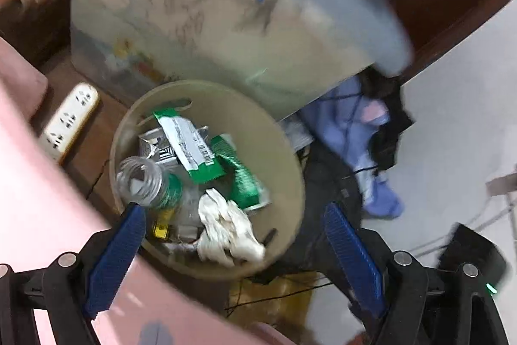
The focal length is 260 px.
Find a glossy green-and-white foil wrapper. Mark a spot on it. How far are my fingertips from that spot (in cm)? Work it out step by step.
Where the fingertips would meet: pixel (237, 207), depth ≈ 13.1 cm
Glossy green-and-white foil wrapper: pixel (193, 146), depth ≈ 28.3 cm
Ahead = object depth - fingertip depth = 28.3 - 13.1 = 15.2 cm
Right of the fingertips ≈ -4.7 cm
Down from the fingertips ≈ -2.6 cm
Total distance = √(ahead² + right² + down²) = √(15.2² + (-4.7)² + (-2.6)²) = 16.1 cm
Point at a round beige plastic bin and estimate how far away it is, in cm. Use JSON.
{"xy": [287, 168], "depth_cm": 32.6}
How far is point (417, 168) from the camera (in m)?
0.70
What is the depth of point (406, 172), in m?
0.74
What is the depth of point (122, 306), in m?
0.15
